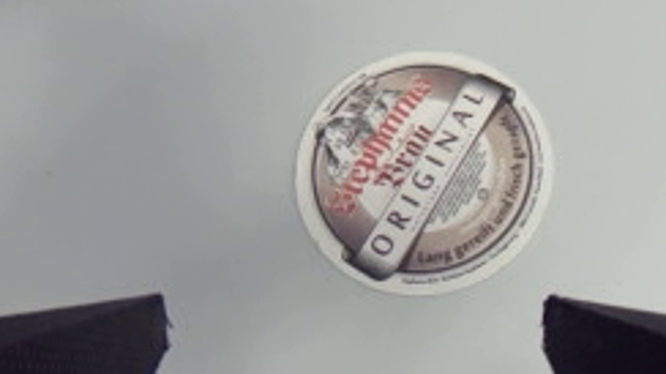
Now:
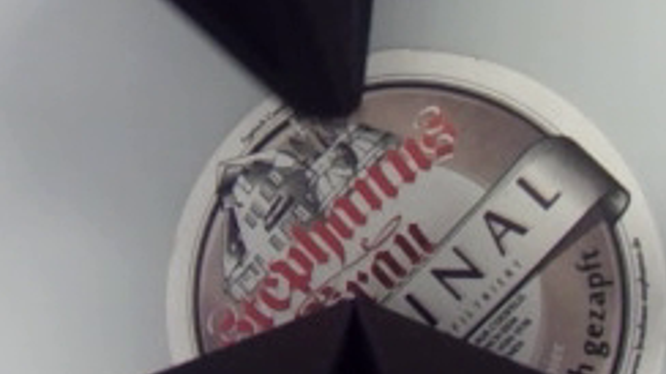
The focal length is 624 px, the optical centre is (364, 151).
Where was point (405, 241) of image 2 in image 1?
[418, 134]
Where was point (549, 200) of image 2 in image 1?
[479, 100]
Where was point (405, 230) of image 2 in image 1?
[417, 129]
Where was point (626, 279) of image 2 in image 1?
[524, 124]
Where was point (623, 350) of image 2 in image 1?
[525, 158]
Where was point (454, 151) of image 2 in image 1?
[431, 91]
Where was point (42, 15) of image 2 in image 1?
[183, 48]
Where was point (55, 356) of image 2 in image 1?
[214, 229]
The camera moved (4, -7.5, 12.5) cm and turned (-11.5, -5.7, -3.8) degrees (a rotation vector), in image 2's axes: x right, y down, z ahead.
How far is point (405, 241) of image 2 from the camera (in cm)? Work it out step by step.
Same point in image 1: (418, 134)
Lens distortion: small
Without the rotation = (418, 134) rotated by (11.5, 5.7, 3.8) degrees = (489, 11)
Parallax in y = 11 - 241 = -230 px
Pixels from centre = 11 - 151 = -140 px
Depth = (focal length · move down - pixels from centre · move ahead) / parallax = (624 · (-7.5) - (-140) · 12.5) / (-230) = (-4680 - (-1750)) / (-230) = -2930 / (-230) = 12.7 cm
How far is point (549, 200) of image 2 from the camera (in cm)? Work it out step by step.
Same point in image 1: (479, 100)
Lens distortion: small
Without the rotation = (479, 100) rotated by (11.5, 5.7, 3.8) degrees = (558, -22)
Parallax in y = -22 - 200 = -222 px
Pixels from centre = -22 - 151 = -173 px
Depth = (focal length · move down - pixels from centre · move ahead) / parallax = (624 · (-7.5) - (-173) · 12.5) / (-222) = (-4680 - (-2162.5)) / (-222) = -2517.5 / (-222) = 11.3 cm
